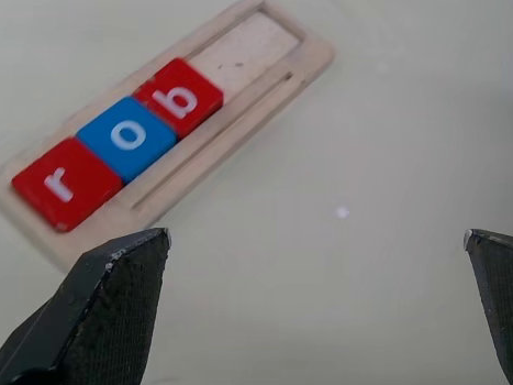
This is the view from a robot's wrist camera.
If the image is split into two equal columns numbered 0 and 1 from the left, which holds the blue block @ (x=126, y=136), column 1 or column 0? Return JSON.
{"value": "column 0"}
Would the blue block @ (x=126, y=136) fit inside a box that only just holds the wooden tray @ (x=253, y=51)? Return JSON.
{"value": "yes"}
